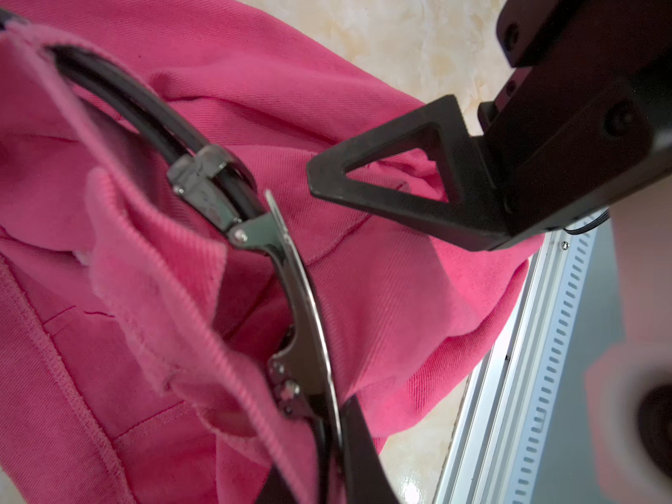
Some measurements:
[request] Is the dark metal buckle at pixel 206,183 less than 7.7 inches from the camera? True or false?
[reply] True
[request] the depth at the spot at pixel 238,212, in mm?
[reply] It's about 84 millimeters away.
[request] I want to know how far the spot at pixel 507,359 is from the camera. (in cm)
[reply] The depth is 33.1 centimeters.
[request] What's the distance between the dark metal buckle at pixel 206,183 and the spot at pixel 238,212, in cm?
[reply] Best guess: 1.2 centimeters.
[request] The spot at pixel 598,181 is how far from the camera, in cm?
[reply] Its depth is about 7.7 centimeters.
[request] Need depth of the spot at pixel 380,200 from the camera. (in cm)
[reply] Its depth is about 11.0 centimeters.
